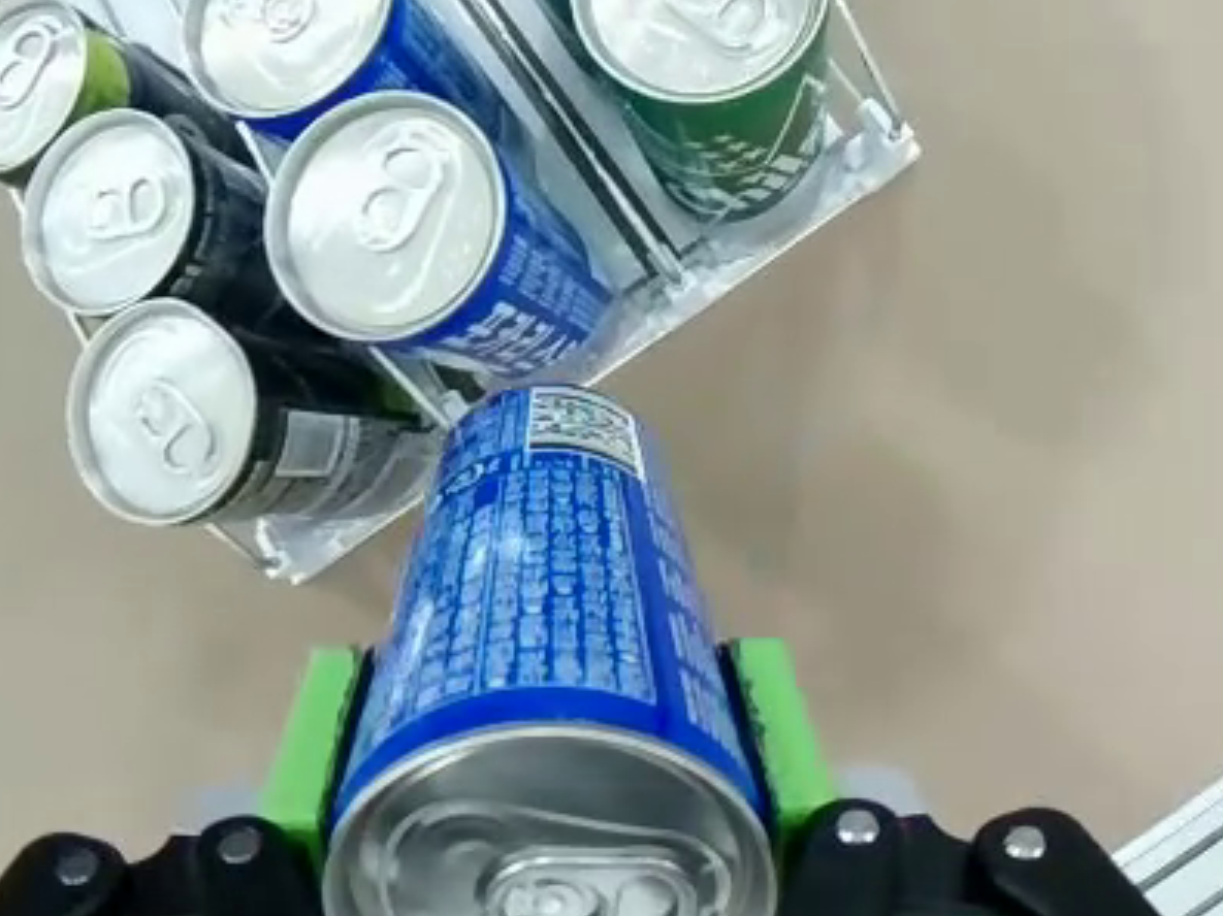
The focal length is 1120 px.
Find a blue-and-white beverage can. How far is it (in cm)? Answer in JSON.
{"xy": [543, 601], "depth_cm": 13.8}
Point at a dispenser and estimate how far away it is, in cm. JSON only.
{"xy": [874, 156], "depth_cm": 33.5}
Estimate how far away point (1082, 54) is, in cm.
33.1
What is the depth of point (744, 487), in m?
0.341
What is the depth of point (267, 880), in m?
0.105
